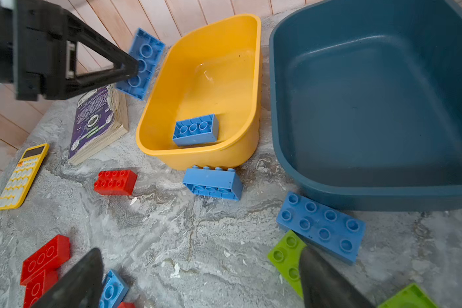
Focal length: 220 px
If a marble started at the dark teal plastic tub at (x=402, y=97) and rolled straight toward the left edge of the photo, would it cross the photo's centre line? Answer: yes
To look directly at the blue brick at (x=330, y=228), should a person facing the camera head-on turn left or right? Answer: left
